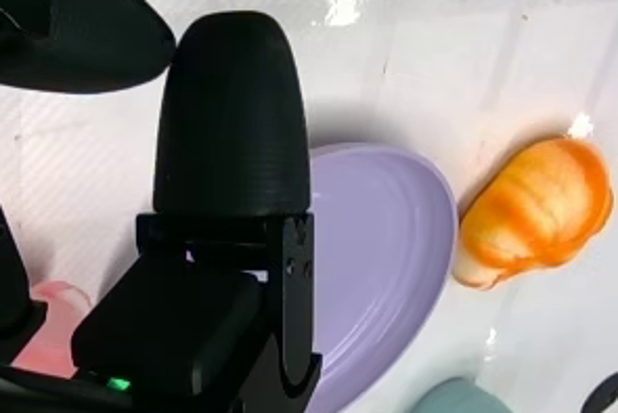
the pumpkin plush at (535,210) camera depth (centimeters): 45.6
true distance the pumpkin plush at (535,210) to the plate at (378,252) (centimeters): 9.0
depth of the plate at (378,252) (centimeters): 45.7
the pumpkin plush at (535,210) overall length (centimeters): 10.8
